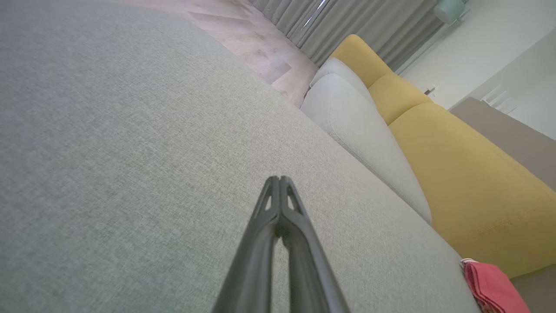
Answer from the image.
Q1. Check whether the spot at pixel <160, 152> lies at a greater depth than the spot at pixel <467, 282>.
A1. no

Q2. In this photo, does the spot at pixel <347, 98> lie less than 20 inches from the point the shot was taken from?
A2. no

Q3. How much depth separates the spot at pixel <191, 113> from the spot at pixel <336, 117>?
A3. Looks like 20.0 inches.

Q4. I'd like the distance from the camera to the spot at pixel <294, 61>.
A4. Roughly 98.2 inches from the viewpoint.

Q5. From the camera, how far is the spot at pixel <437, 88>?
A5. Maybe 77.4 inches.

Q6. Any idea how far the spot at pixel <336, 117> is from the spot at pixel <160, 152>?
A6. Straight line: 25.4 inches.

Q7. How long would a straight line from the spot at pixel <191, 113> to the spot at pixel <467, 282> be?
A7. That's roughly 23.5 inches.

